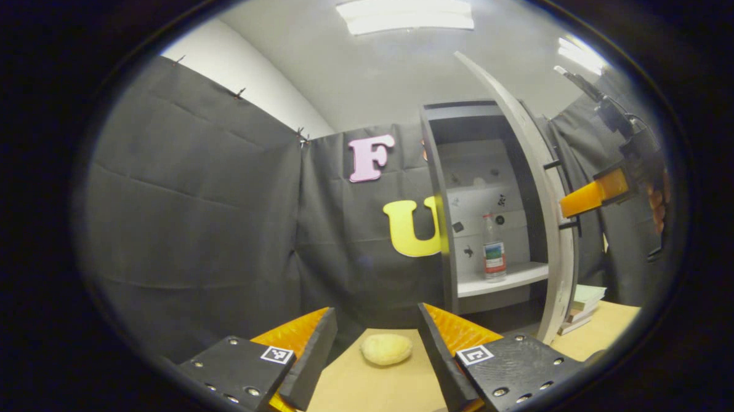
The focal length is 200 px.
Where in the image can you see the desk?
[377, 392]

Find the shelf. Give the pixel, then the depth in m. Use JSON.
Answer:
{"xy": [513, 276], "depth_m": 0.450}

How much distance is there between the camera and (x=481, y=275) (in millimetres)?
578

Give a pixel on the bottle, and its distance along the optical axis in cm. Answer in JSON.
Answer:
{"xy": [494, 254], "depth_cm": 47.1}

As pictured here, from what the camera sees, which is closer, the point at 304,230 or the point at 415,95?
the point at 304,230

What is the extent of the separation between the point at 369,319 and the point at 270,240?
707 millimetres

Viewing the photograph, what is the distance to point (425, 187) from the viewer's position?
1007mm

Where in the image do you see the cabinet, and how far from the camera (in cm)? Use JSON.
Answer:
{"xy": [442, 201], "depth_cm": 48.8}

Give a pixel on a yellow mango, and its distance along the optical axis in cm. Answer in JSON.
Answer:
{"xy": [386, 348], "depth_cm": 49.7}

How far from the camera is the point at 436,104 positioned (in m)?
0.58

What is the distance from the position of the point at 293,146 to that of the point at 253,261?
36.68 inches

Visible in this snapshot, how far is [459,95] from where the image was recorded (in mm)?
1981

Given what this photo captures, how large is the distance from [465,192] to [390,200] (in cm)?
40.3

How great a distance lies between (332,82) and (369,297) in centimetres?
247.6

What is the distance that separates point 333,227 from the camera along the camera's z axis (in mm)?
1061

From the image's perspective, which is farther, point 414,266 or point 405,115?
point 405,115

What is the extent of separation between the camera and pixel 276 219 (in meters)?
1.00

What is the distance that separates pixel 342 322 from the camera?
0.92m

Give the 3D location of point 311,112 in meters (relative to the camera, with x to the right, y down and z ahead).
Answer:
(-0.741, -1.392, 2.236)

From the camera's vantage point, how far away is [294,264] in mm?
1044

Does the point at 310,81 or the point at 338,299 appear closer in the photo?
the point at 338,299

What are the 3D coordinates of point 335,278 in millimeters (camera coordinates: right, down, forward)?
(-171, 439, 983)
